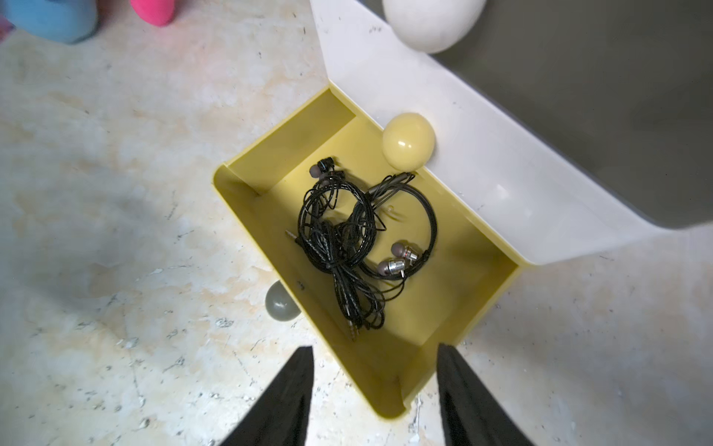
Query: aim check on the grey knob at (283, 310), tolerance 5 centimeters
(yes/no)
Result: no
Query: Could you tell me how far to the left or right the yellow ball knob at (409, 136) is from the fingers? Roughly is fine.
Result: right by 2 centimeters
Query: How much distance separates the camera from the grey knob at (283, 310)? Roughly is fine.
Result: 17 centimeters
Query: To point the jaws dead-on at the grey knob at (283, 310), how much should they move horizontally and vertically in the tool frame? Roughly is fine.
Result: left by 6 centimeters, down by 4 centimeters
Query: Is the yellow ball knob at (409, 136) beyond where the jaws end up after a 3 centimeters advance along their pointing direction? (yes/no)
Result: yes
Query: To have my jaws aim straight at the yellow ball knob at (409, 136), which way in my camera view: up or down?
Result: up
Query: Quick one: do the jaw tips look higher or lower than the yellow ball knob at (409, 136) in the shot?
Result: lower
